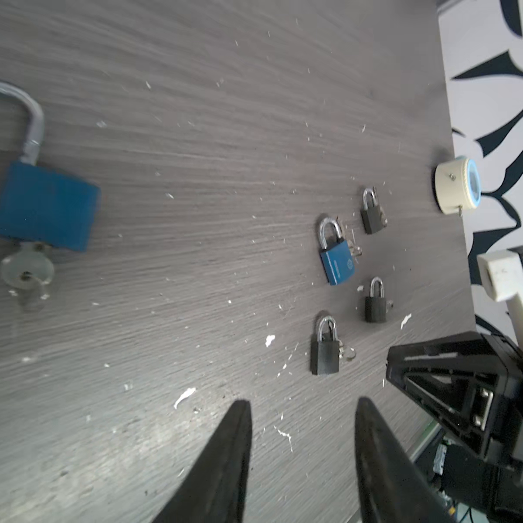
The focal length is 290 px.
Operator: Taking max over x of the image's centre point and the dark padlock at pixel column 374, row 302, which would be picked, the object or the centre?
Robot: the object
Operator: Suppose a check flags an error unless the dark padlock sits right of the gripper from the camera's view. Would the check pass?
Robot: yes
